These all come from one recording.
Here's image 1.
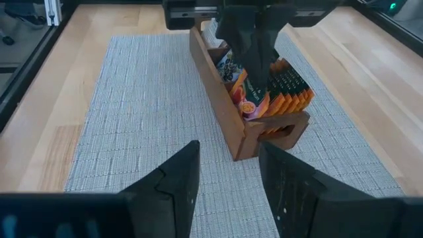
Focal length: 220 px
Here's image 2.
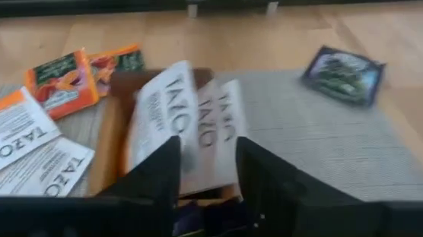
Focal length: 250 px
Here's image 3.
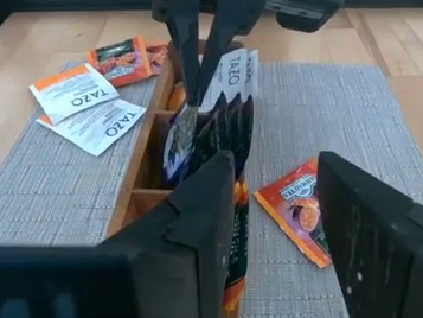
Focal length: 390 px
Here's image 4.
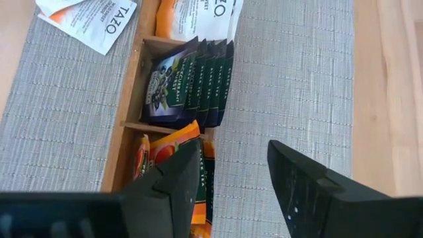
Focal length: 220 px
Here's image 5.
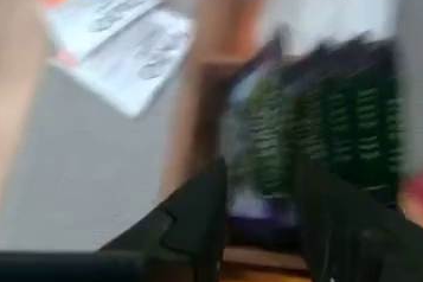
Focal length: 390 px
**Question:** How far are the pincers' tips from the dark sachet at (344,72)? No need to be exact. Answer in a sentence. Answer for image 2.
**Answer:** It measures 22 centimetres.

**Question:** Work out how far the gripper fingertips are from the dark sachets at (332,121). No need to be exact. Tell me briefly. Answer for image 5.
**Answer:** 3 centimetres in a straight line.

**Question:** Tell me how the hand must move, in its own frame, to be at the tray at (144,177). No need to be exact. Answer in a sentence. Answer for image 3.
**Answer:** It needs 8 centimetres left, 9 centimetres down and 15 centimetres forward.

